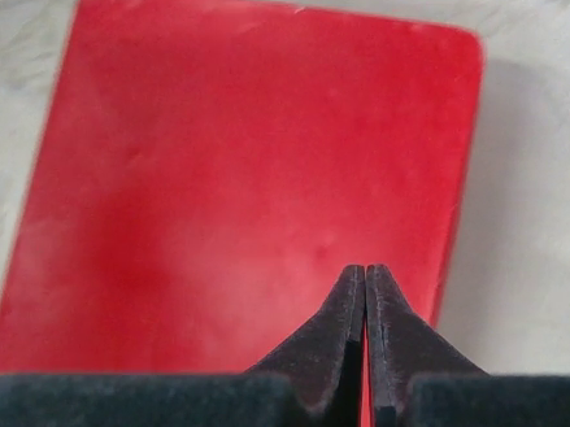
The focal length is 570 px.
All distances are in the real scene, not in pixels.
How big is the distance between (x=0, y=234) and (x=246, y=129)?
0.198 m

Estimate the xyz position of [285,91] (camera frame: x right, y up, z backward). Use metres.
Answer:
(0.001, 0.054, -0.254)

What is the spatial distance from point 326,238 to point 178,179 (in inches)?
2.91

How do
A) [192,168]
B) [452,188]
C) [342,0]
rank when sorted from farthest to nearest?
[342,0] → [192,168] → [452,188]

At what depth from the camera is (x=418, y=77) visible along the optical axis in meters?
0.234

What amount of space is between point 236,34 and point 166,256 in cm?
10.5

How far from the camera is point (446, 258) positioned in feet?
0.738

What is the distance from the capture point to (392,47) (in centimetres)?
23.9

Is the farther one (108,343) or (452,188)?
(108,343)

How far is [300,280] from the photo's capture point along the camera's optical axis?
241 millimetres

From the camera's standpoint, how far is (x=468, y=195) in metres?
0.286

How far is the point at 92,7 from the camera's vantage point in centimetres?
28.8

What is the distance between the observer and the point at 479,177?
0.285 meters

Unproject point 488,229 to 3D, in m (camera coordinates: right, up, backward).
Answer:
(0.106, -0.008, -0.281)

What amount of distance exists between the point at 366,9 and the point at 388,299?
0.244 metres

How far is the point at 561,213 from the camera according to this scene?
0.888 ft

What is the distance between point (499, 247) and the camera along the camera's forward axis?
27.8 centimetres

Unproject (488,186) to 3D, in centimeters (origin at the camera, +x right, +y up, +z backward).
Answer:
(10.7, 1.4, -28.3)

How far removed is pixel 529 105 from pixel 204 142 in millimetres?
166

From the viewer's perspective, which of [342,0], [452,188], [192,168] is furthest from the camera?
[342,0]

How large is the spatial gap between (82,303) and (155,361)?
0.145ft

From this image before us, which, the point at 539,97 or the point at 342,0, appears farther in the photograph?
the point at 342,0

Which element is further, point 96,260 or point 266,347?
point 96,260
